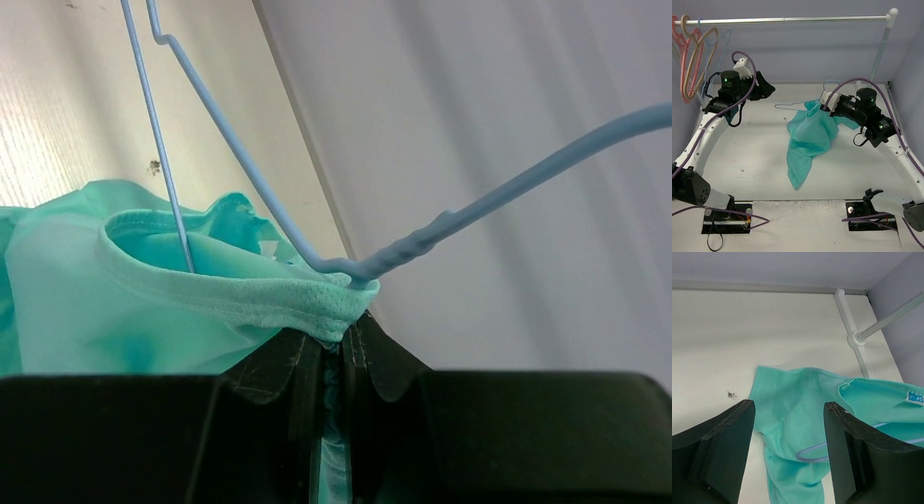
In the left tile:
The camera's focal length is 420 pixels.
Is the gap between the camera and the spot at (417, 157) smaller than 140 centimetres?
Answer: yes
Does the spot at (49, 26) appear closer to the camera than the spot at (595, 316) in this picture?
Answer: yes
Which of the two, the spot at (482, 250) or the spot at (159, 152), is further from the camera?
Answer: the spot at (482, 250)
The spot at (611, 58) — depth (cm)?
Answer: 43.1 centimetres
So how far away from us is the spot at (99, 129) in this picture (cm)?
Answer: 44.4 centimetres
